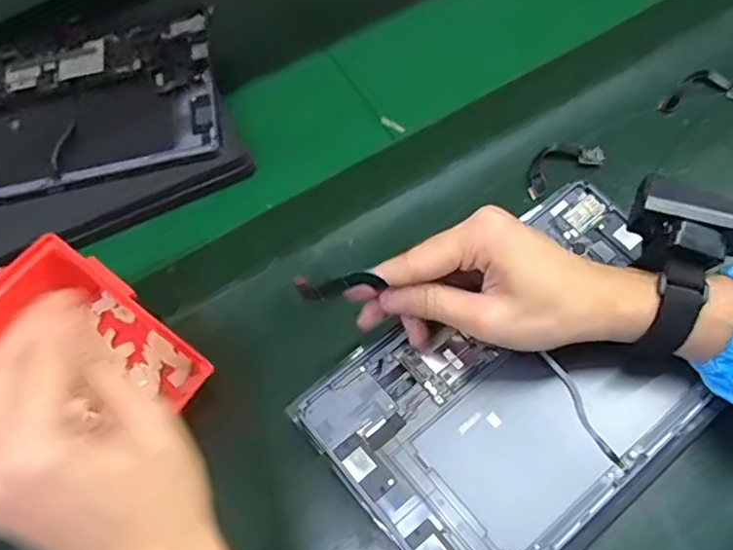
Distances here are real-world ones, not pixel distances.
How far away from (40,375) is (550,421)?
0.876 feet

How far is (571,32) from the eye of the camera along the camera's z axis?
632 mm

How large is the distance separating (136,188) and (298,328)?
0.171 metres

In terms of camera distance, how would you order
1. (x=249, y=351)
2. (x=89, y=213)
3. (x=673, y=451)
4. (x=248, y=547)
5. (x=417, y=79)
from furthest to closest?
(x=417, y=79)
(x=89, y=213)
(x=249, y=351)
(x=248, y=547)
(x=673, y=451)

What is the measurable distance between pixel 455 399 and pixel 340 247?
15.3 cm

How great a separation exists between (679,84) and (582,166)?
11.7 centimetres

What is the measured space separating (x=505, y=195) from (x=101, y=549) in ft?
1.147

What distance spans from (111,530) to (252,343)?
18.8 cm

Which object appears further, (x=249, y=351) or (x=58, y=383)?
(x=249, y=351)

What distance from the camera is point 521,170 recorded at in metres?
0.459

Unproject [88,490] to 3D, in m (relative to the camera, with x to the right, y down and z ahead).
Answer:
(-0.113, 0.090, 0.250)

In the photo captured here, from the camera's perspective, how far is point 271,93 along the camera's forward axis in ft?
1.797

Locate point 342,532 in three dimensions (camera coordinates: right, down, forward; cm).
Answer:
(-1.5, 16.5, 36.3)

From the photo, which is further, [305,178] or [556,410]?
[305,178]

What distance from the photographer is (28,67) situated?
0.573 m

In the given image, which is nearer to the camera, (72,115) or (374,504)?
(374,504)

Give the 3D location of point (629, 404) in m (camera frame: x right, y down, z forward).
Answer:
(0.162, 0.080, 0.336)

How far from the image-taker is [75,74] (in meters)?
0.559

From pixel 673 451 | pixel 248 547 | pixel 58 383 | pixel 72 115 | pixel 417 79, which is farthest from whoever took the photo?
pixel 417 79

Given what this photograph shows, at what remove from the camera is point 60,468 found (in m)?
0.249

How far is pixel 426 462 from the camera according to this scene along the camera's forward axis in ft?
1.127

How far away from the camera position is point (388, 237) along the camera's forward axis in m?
0.459

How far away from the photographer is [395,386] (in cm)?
36.8
